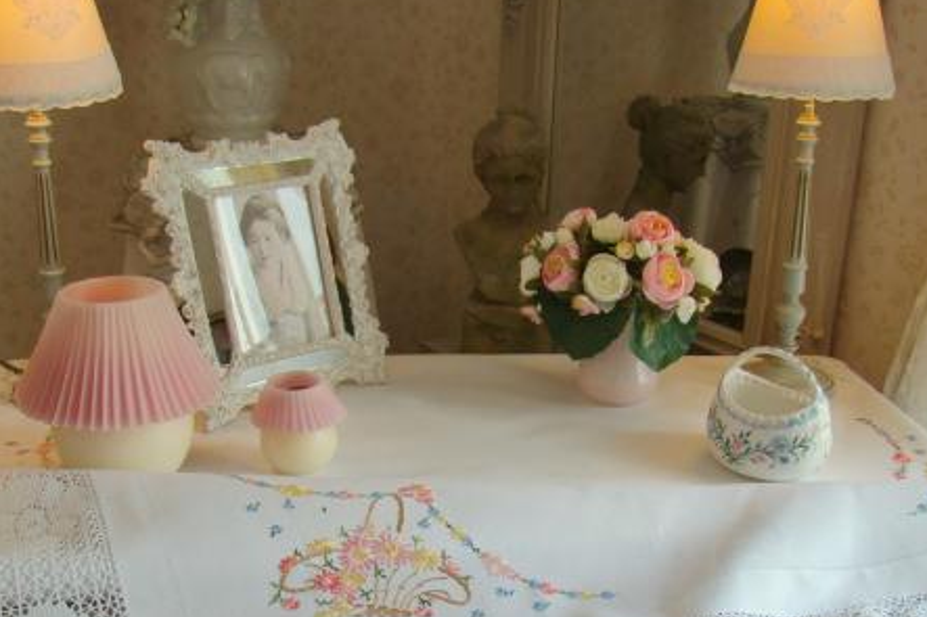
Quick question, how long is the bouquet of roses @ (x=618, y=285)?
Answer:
0.16 m
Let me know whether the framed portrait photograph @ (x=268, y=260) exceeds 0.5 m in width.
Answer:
nope
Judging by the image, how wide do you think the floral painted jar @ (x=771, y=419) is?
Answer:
0.10 m
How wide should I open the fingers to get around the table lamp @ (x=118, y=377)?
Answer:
0.15 m
